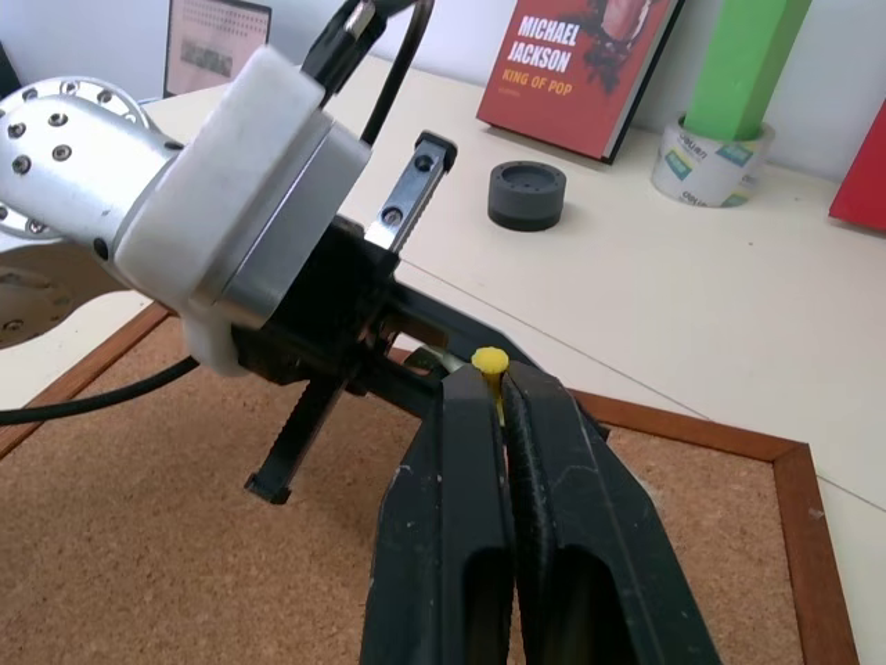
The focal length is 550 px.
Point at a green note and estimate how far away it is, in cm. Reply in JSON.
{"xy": [755, 33], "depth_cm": 40.9}
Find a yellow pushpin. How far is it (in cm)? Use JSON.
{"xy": [490, 359], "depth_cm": 9.3}
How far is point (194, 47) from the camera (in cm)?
107.0
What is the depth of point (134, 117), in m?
0.158
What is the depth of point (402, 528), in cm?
6.1
